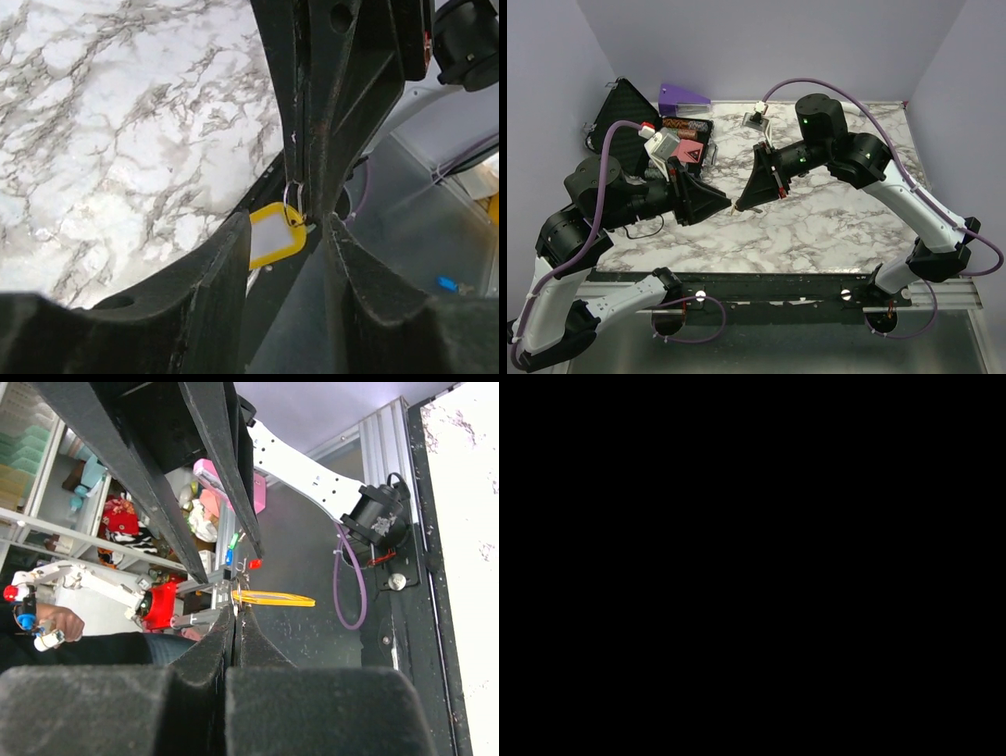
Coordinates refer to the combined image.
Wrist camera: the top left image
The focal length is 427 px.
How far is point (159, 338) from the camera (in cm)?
5.7
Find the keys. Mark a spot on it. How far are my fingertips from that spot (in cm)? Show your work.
Where the fingertips would meet: pixel (285, 223), depth ≈ 14.9 cm
Keys: pixel (274, 236), depth ≈ 16.9 cm
Ahead = object depth - fingertip depth = 16.9 - 14.9 = 2.0 cm
Right of the fingertips ≈ -0.5 cm
Down from the fingertips ≈ 0.8 cm
Total distance = √(ahead² + right² + down²) = √(2.0² + (-0.5)² + 0.8²) = 2.2 cm
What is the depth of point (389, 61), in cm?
18.0
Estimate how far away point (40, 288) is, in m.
0.475
